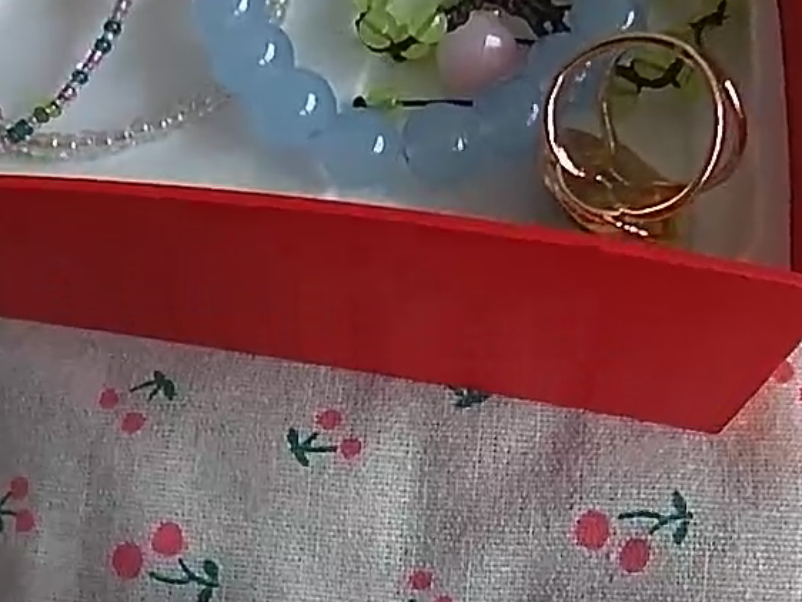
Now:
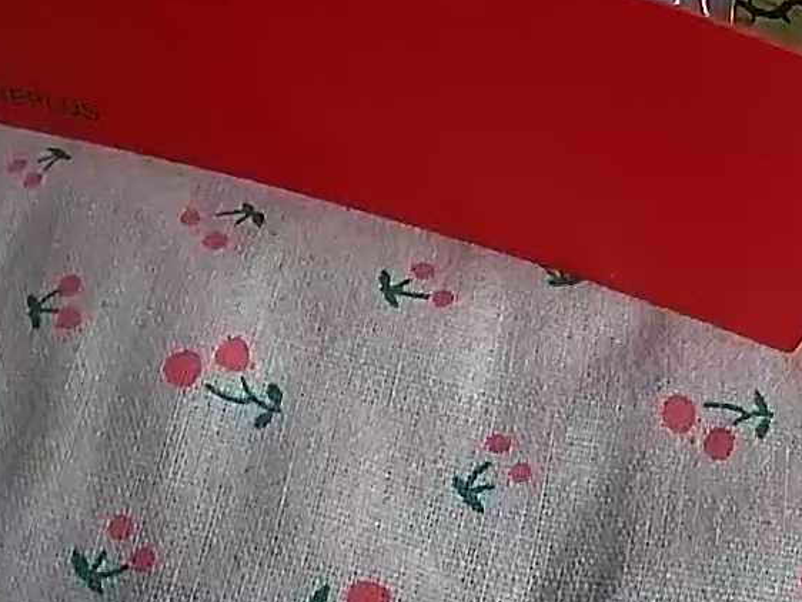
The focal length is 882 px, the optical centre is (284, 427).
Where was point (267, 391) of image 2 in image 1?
[204, 567]
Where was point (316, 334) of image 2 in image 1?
[238, 504]
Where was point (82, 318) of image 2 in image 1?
[35, 521]
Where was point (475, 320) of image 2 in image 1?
[385, 464]
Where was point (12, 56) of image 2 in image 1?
out of view
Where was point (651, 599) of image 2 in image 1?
out of view
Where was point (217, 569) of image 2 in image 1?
out of view
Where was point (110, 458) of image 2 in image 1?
out of view
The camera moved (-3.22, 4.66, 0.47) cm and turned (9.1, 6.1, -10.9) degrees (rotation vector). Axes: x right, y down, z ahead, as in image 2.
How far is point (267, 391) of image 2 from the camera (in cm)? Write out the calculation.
Match in image 1: (204, 567)
Lens distortion: small
Corrected for the turn = (204, 567) rotated by (-9.1, -6.1, 10.9) degrees = (63, 690)
Shift in y = 690 − 391 = 299 px
Pixels from centre = 690 − 427 = 263 px
Depth = (focal length × move down − pixels from centre × move ahead) ÷ shift = (882 × 4.66 − 263 × 0.47) ÷ 299 = (4110.12 − 123.61) ÷ 299 = 3986.51 ÷ 299 = 13.3 cm
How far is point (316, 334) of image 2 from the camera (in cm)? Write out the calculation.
Match in image 1: (238, 504)
Lens distortion: small
Corrected for the turn = (238, 504) rotated by (-9.1, -6.1, 10.9) degrees = (113, 630)
Shift in y = 630 − 334 = 296 px
Pixels from centre = 630 − 427 = 203 px
Depth = (focal length × move down − pixels from centre × move ahead) ÷ shift = (882 × 4.66 − 203 × 0.47) ÷ 296 = (4110.12 − 95.41) ÷ 296 = 4014.71 ÷ 296 = 13.6 cm
